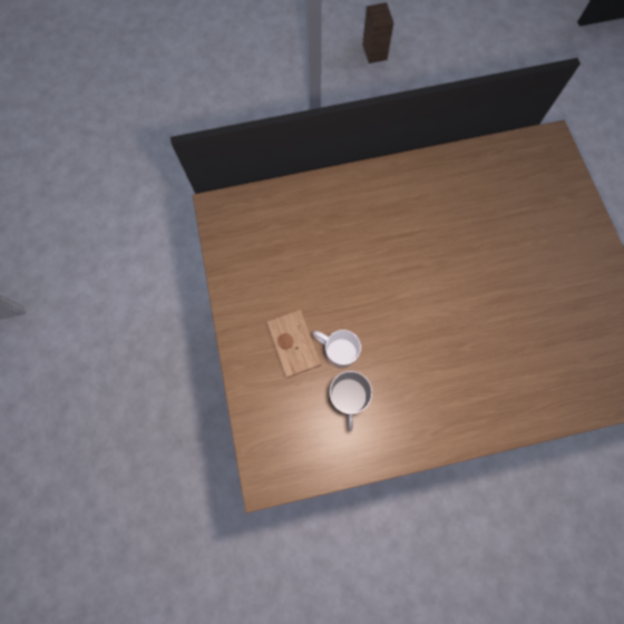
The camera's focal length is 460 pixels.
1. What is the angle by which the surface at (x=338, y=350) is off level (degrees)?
Approximately 0 degrees.
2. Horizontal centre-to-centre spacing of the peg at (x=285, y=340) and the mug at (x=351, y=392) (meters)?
Approximately 0.19 metres.
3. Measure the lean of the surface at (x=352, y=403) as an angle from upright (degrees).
Approximately 89 degrees.
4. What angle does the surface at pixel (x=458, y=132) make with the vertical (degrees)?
Approximately 0 degrees.
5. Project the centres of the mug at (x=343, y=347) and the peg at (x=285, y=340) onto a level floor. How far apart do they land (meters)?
Approximately 0.13 metres.
